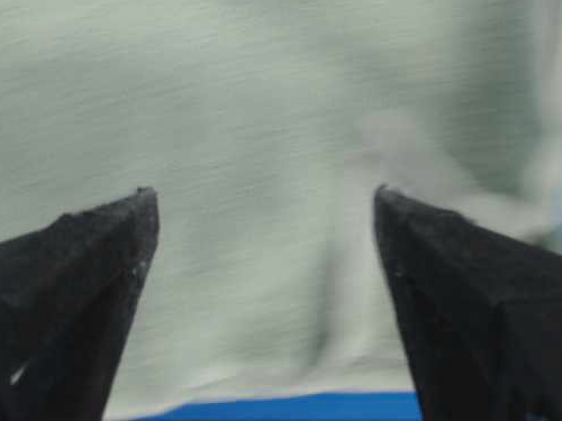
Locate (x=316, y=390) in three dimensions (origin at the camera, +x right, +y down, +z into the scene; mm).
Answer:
(14, 70, 281)

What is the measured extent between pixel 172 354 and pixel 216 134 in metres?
0.088

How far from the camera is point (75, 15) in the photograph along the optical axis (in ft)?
0.789

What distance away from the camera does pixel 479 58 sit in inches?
9.61

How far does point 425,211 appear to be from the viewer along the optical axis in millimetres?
141

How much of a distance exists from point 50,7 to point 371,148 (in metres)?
0.121

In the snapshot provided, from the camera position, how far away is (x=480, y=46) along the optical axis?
0.796 ft

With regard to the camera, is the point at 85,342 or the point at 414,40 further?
the point at 414,40

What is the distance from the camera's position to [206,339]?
27.5 cm

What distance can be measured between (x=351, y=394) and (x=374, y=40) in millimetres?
136

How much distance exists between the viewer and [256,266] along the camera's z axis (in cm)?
26.6

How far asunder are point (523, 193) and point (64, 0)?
0.573ft

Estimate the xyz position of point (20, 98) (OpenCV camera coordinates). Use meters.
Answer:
(-0.091, -0.039, 0.246)

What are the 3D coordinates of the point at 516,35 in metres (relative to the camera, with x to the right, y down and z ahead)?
(0.080, -0.059, 0.242)

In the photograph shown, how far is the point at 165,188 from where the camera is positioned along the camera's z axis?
256 millimetres

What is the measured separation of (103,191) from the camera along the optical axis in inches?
10.06

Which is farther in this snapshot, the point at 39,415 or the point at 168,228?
the point at 168,228

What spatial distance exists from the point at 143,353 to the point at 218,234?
0.057 m

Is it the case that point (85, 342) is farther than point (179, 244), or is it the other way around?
point (179, 244)

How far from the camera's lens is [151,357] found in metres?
0.276

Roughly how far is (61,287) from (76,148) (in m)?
0.151
